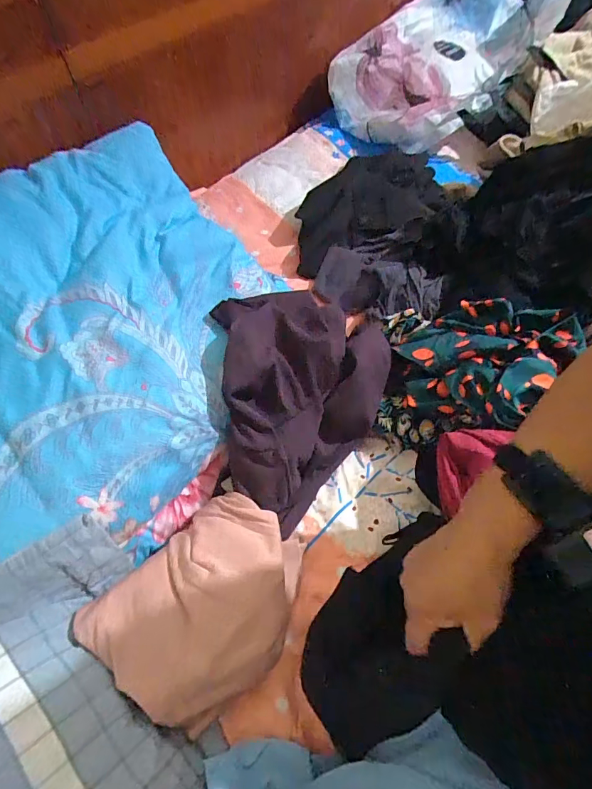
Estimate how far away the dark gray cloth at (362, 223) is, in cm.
76.1
